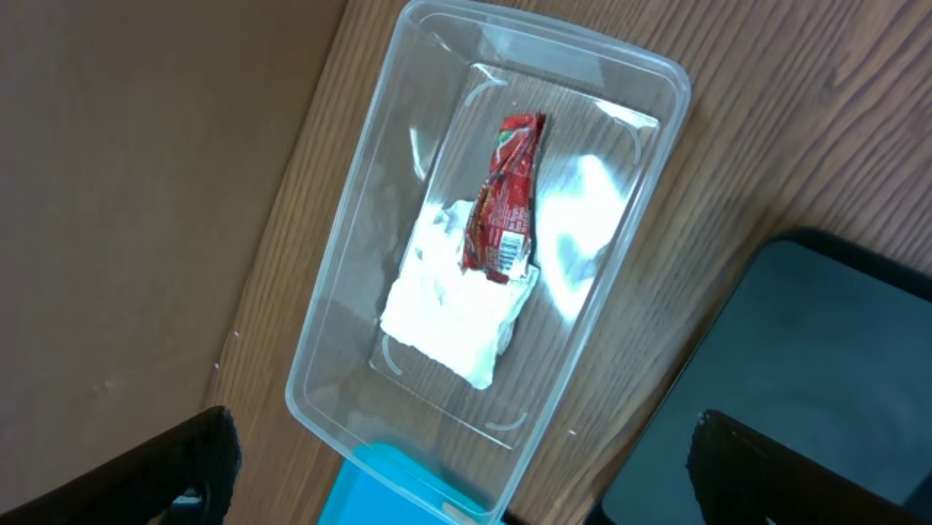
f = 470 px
What lateral direction should the gripper take to approach the red wrapper? Right
Picture the gripper moving 50 cm forward the way it points: would its fingertips end up short of the white napkin at (452, 311)? No
